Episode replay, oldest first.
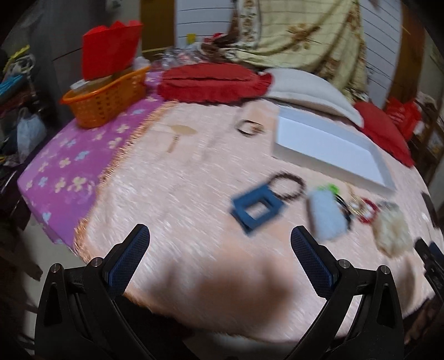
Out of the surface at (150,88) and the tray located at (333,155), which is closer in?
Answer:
The tray located at (333,155)
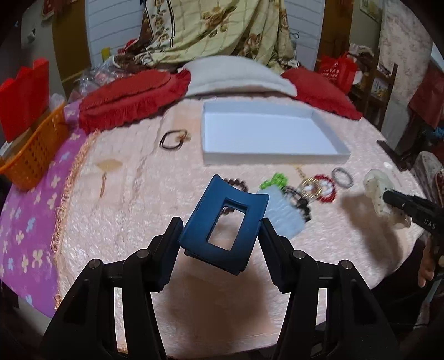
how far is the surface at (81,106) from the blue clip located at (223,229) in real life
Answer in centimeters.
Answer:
55.9 cm
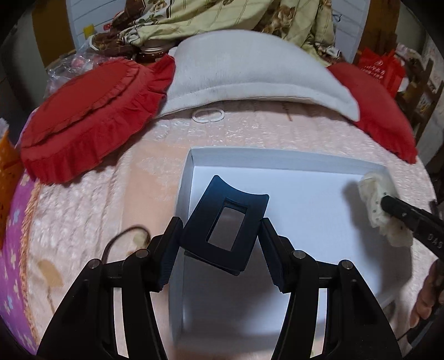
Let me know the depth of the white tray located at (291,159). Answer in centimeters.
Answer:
20.2 cm
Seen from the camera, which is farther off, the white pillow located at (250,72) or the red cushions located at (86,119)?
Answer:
The white pillow
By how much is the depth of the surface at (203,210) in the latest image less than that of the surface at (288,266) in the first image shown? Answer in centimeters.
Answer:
6.6 cm
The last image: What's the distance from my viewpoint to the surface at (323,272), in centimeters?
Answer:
6.3 cm
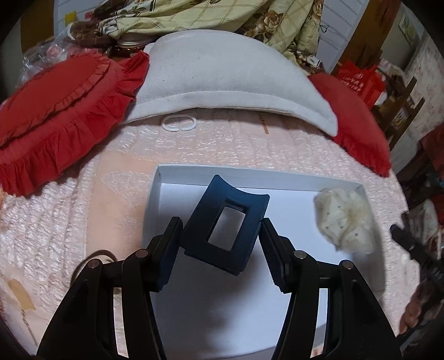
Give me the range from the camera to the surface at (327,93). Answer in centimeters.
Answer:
35.5 cm
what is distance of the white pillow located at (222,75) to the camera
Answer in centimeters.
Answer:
20.9 cm
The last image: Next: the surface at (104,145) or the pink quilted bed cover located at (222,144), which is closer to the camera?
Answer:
The surface at (104,145)
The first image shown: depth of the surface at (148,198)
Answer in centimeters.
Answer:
24.2 cm
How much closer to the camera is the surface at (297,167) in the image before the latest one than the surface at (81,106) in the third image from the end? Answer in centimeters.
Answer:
15.9 cm
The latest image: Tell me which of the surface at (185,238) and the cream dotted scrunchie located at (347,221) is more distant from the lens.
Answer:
The cream dotted scrunchie located at (347,221)
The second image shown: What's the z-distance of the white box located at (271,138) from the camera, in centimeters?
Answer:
36.8 cm
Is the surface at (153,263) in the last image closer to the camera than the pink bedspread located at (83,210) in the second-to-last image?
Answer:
Yep
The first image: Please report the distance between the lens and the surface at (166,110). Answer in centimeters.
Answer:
44.4 cm
